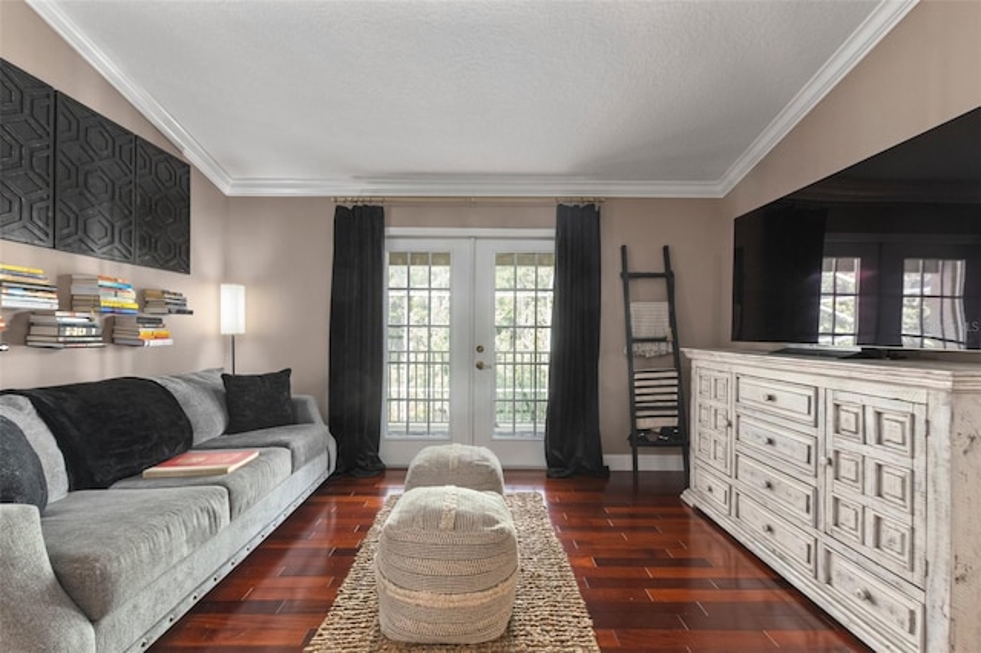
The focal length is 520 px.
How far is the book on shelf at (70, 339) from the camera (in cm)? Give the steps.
Opposite edges: (24, 339), (103, 341)
True span ~ 38.5 cm
Apparent span = sqrt((103 - 24)**2 + (341 - 339)**2) = 79 px
Distance = focal length * true span / apparent span = 520 * 38.5 / 79 = 253.4 cm
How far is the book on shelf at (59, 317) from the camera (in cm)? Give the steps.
Opposite edges: (28, 317), (98, 318)
True span ~ 34.5 cm
Apparent span = sqrt((98 - 28)**2 + (318 - 317)**2) = 70 px
Distance = focal length * true span / apparent span = 520 * 34.5 / 70 = 256.3 cm
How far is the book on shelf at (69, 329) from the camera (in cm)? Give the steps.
Opposite edges: (28, 330), (101, 330)
True span ~ 36.1 cm
Apparent span = 101 - 28 = 73 px
Distance = focal length * true span / apparent span = 520 * 36.1 / 73 = 257.2 cm
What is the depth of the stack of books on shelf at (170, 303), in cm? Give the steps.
Opposite edges: (140, 301), (188, 301)
True span ~ 31.2 cm
Apparent span = 188 - 140 = 48 px
Distance = focal length * true span / apparent span = 520 * 31.2 / 48 = 338.0 cm
